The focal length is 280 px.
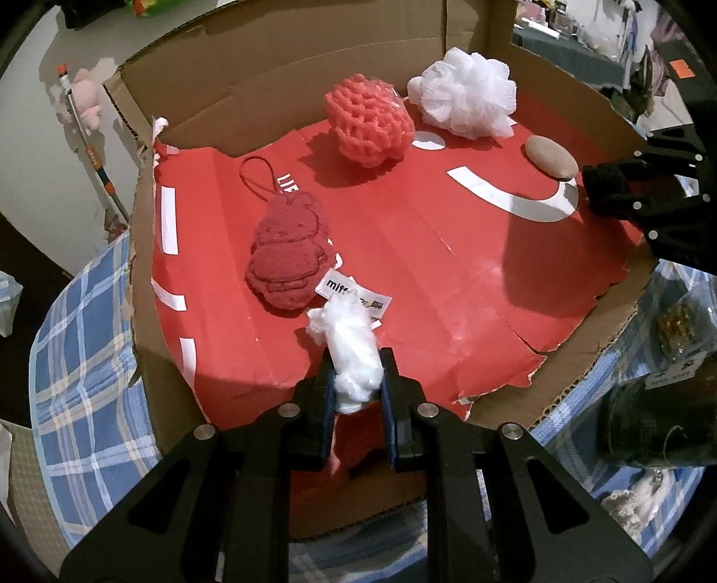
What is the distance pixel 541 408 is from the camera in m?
0.079

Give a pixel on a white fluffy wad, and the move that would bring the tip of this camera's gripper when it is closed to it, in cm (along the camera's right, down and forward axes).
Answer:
[352, 348], offset (-0.1, -1.2, -3.0)

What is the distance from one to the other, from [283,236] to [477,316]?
10.6cm

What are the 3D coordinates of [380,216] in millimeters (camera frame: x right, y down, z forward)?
(15, -43, 166)

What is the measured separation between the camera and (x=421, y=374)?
0.123 m

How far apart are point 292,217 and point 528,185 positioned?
0.174m

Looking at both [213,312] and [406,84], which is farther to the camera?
[406,84]

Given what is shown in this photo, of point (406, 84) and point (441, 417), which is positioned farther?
point (406, 84)

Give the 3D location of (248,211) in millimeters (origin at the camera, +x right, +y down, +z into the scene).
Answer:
(-73, -51, 174)

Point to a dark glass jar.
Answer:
(658, 404)

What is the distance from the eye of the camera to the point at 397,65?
0.652ft

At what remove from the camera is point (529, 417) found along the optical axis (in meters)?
0.079

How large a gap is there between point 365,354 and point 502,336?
75mm

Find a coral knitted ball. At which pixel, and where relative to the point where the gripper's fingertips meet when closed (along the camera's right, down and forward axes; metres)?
(369, 121), offset (0.009, -0.135, 0.017)

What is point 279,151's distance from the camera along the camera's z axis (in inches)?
8.24

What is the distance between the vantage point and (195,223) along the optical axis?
14.4cm

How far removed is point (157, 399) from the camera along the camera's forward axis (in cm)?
6.9

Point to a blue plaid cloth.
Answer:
(85, 314)

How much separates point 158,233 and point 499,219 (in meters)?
0.204

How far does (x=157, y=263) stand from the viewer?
11.0 cm

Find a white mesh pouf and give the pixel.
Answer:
[466,99]

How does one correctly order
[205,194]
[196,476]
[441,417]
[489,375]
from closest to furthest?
[196,476] < [441,417] < [489,375] < [205,194]

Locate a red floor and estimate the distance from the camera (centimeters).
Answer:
(448,278), 14.4 centimeters
